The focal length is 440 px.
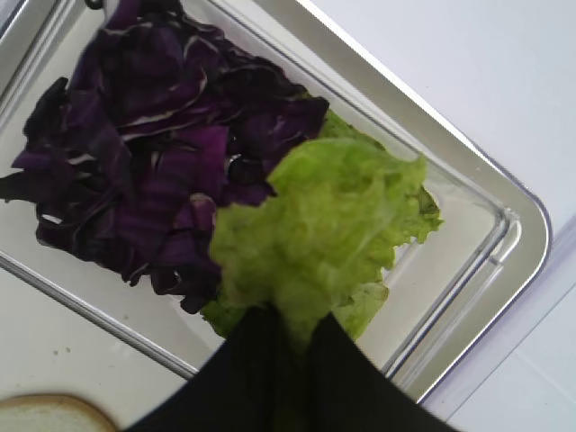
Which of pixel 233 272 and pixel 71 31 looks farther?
pixel 71 31

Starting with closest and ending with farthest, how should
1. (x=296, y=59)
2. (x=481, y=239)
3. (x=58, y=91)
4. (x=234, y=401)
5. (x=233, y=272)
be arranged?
1. (x=234, y=401)
2. (x=233, y=272)
3. (x=58, y=91)
4. (x=296, y=59)
5. (x=481, y=239)

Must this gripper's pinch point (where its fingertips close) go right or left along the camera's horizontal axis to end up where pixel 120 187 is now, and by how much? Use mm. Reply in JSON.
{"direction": "left", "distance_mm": 71}

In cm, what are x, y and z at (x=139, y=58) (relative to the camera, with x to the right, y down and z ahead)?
(-6.3, -6.0, 18.4)

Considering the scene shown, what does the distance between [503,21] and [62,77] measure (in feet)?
0.66

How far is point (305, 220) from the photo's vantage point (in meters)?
0.10

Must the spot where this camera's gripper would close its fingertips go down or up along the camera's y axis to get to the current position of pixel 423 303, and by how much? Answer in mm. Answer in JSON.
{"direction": "down", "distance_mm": 21}

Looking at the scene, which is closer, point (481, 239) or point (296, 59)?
point (296, 59)

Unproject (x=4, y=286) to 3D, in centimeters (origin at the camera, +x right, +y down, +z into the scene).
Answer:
(-14.7, 4.3, 22.8)

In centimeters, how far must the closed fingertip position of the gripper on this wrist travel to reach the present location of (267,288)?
1.9

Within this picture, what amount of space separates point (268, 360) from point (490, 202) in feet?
0.60

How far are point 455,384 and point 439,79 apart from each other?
0.541ft

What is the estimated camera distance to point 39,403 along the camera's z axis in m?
0.23

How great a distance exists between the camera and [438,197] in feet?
0.74

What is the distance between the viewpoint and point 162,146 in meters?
0.19

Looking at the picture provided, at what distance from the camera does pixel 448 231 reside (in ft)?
0.75

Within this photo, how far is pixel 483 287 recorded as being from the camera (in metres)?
0.23

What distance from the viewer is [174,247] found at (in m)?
0.21

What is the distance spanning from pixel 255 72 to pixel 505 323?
0.611 feet

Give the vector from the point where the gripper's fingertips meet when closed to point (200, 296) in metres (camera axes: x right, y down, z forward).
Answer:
(-0.044, 0.014, 0.099)

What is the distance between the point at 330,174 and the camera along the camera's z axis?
0.11 meters

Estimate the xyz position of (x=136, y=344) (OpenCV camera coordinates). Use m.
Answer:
(-0.082, 0.076, 0.236)

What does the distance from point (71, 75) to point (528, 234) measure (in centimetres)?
22.7

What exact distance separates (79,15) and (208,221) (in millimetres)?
109

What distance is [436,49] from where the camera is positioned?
21.2 centimetres

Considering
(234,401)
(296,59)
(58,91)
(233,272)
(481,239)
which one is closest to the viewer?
(234,401)

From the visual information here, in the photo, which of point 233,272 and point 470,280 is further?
point 470,280
